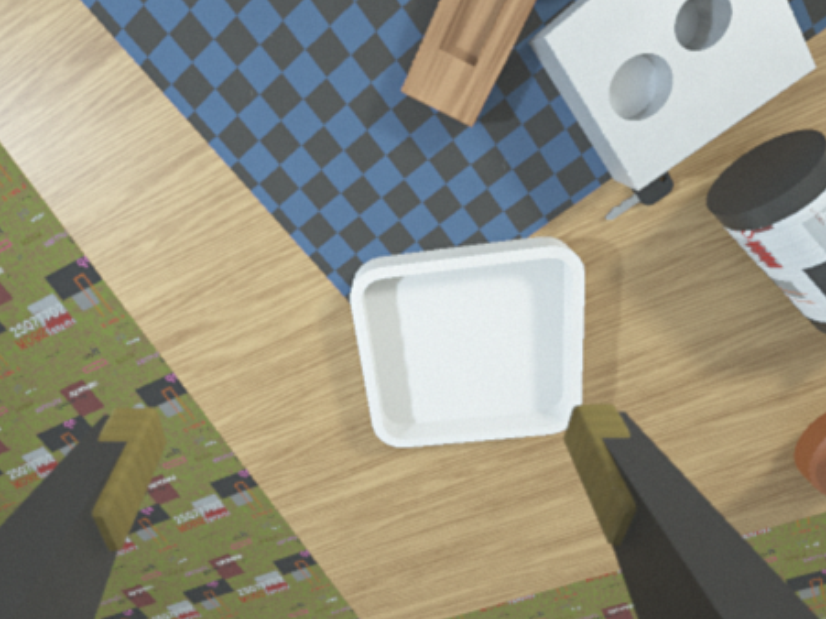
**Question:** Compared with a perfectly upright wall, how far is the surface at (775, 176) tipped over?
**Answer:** 0°

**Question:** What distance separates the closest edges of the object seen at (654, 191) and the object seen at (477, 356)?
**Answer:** 3.0 centimetres

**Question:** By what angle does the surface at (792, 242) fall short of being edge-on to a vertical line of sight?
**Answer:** 54°

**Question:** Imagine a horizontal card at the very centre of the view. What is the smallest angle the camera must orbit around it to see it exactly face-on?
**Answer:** 24°

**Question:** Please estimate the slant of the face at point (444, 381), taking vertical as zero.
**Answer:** 90°

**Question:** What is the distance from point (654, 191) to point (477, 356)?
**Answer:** 16.7 centimetres

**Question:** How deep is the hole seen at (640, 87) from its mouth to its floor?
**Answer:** 2.0 centimetres

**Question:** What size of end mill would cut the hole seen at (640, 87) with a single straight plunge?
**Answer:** 3.4 centimetres

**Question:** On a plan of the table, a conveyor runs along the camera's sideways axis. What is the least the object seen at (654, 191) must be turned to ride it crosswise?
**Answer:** 56°

